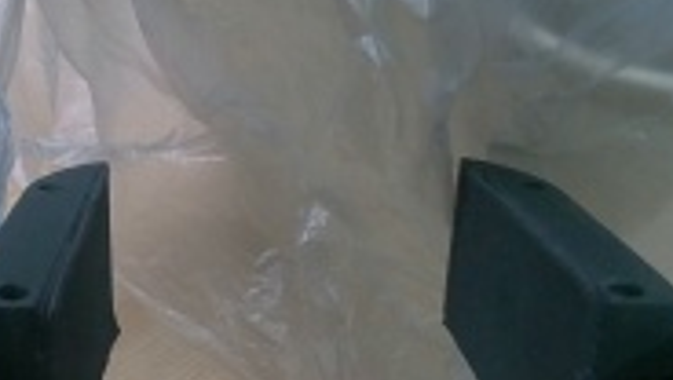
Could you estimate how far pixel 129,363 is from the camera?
0.225 m
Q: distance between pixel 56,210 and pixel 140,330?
0.152 m
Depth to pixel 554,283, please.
0.082 m
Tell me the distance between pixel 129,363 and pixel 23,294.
0.163 m
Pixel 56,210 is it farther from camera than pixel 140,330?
No
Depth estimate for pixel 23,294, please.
0.070 m
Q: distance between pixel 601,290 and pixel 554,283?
0.007 m
